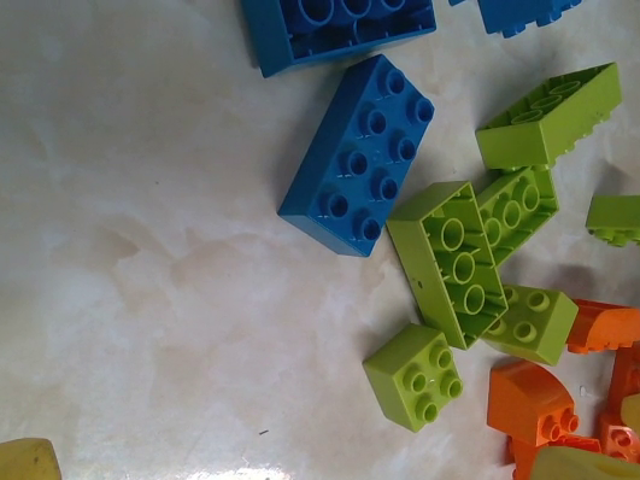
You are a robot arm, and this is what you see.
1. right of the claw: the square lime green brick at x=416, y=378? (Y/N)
Y
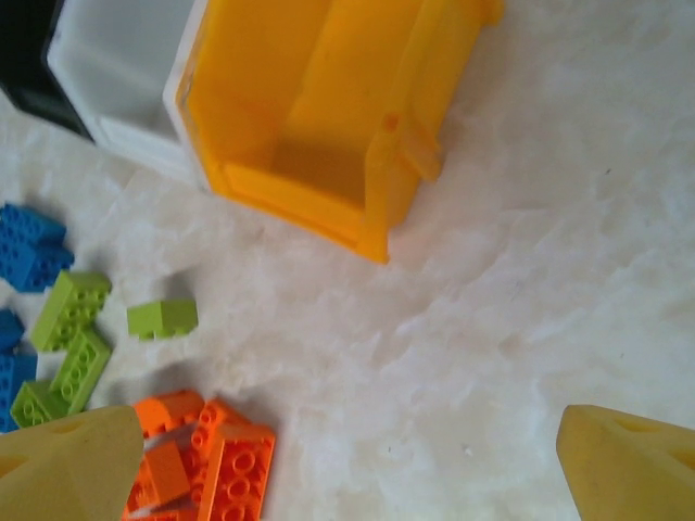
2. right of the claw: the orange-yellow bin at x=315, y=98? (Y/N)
N
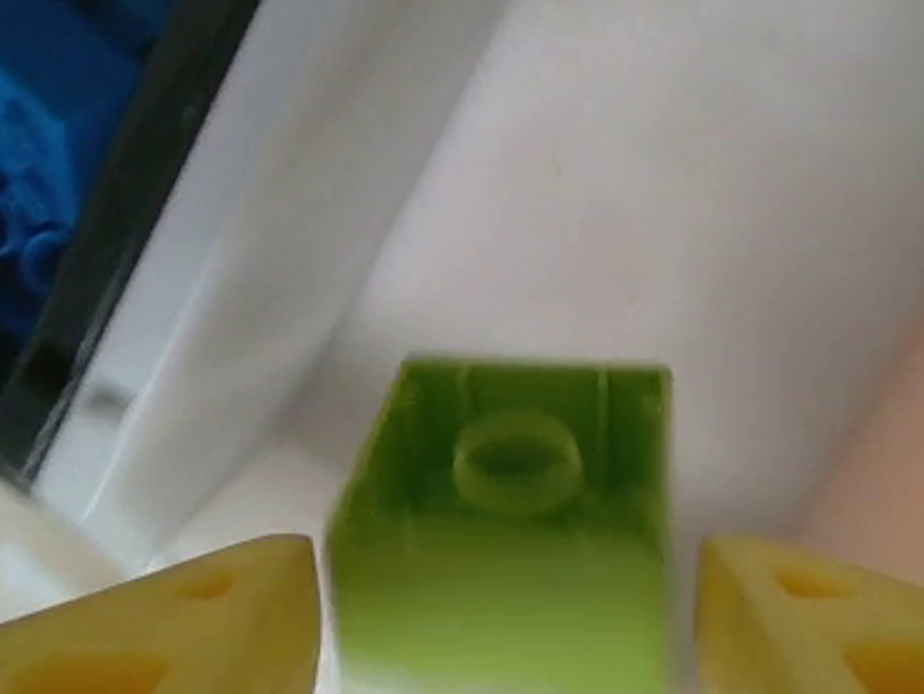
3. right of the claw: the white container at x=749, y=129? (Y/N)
Y
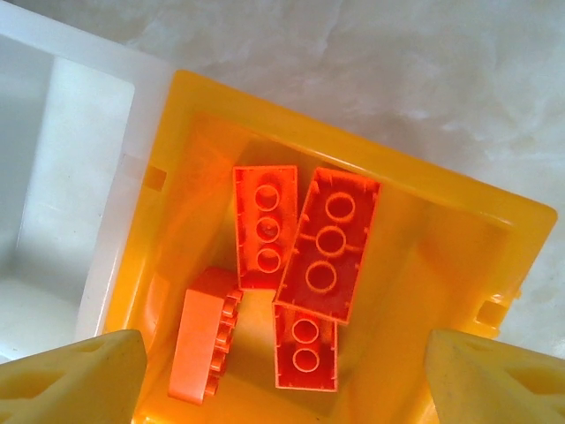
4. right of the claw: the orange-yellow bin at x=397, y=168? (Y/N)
Y
